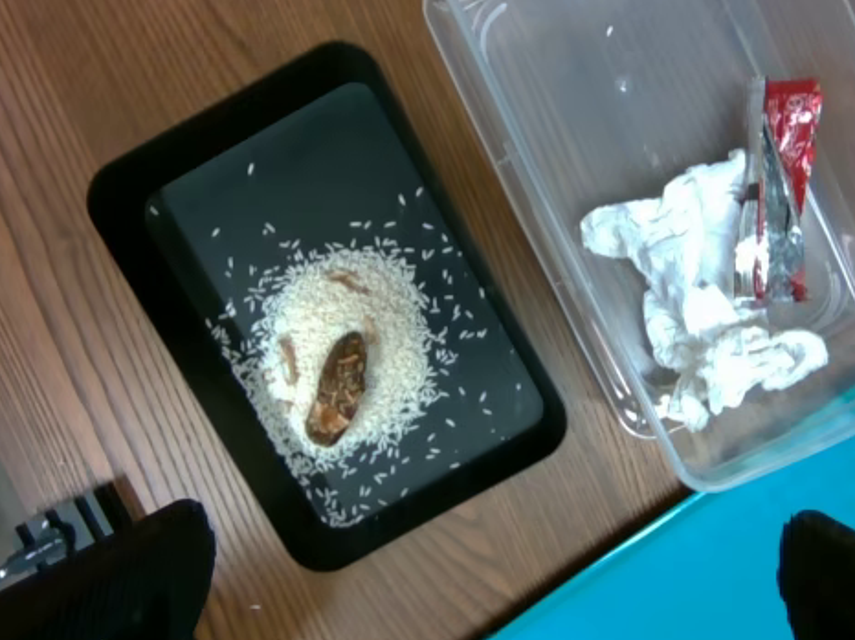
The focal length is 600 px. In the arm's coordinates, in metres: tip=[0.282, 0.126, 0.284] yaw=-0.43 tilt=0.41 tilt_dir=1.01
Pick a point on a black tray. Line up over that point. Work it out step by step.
Black tray: at (310, 127)
Going straight down, the gripper lands at: (471, 354)
Error right in the picture ≈ -0.102 m
Error up in the picture ≈ 0.140 m
Picture right, in the arm's axes = (cos(yaw), sin(yaw)) = (cos(-0.43), sin(-0.43)) = (0.909, -0.417)
Picture up, in the arm's axes = (-sin(yaw), cos(yaw)) = (0.417, 0.909)
Move = error right * picture right + error up * picture up = -0.102 * (0.909, -0.417) + 0.140 * (0.417, 0.909) = (-0.034, 0.170) m
Goal = tip + move = (0.282, 0.126) + (-0.034, 0.170) = (0.248, 0.296) m
Distance to move = sqrt((-0.034)^2 + 0.170^2) = 0.173 m
Already lined up (within 0.02 m)? 0.173 >= 0.02, so no
